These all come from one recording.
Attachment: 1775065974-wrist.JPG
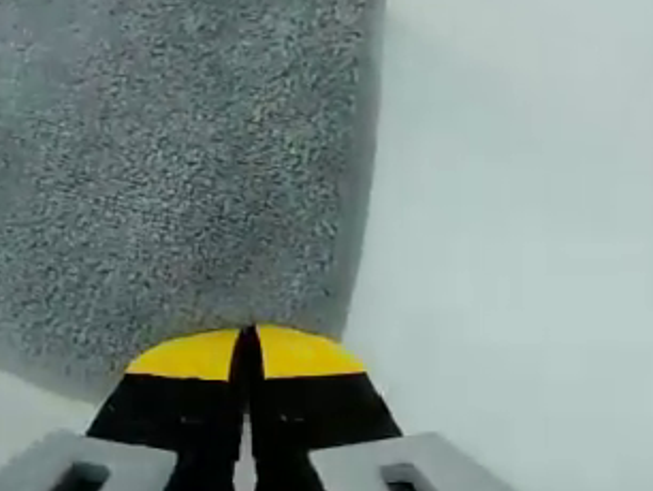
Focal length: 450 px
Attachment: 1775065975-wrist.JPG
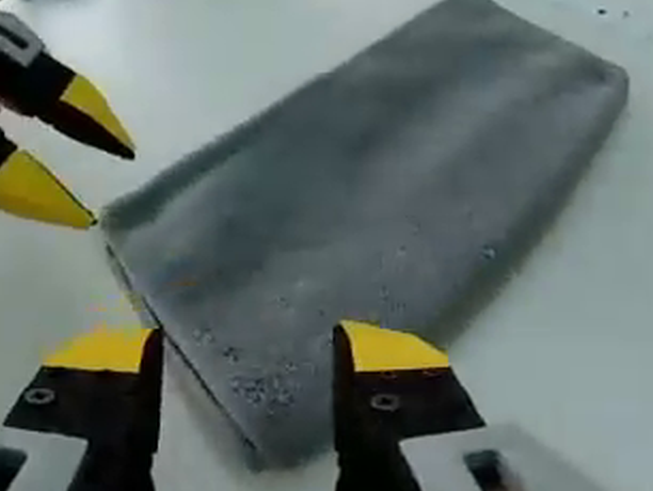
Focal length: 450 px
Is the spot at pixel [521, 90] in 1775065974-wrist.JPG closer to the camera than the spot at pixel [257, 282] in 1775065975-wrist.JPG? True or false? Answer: True.
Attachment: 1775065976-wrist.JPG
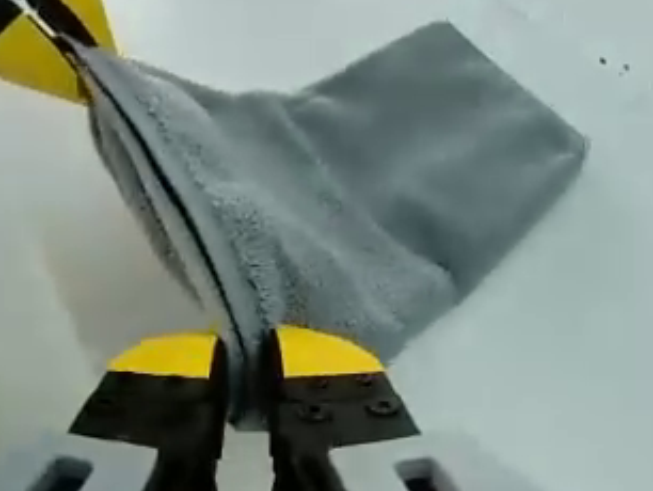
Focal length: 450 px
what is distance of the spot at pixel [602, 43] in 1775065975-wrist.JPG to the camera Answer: About 327 millimetres.
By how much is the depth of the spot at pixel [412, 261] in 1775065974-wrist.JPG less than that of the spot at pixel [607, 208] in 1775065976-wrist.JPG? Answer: 154 millimetres.
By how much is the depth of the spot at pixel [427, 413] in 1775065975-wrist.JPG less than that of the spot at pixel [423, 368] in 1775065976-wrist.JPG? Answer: 164 millimetres.
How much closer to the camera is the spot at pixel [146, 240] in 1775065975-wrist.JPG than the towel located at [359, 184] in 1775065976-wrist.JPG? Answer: 49 millimetres.
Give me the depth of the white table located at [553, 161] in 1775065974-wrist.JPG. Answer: About 175 millimetres.
